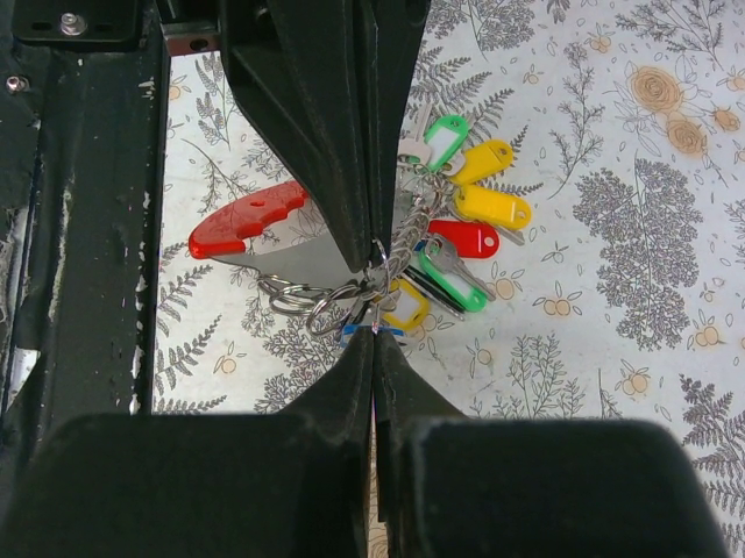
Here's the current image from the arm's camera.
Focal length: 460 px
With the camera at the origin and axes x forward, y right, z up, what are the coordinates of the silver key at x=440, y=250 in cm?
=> (26.2, 3.7, 1.9)
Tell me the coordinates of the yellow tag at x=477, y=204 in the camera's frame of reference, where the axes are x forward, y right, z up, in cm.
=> (27.6, 6.1, 4.9)
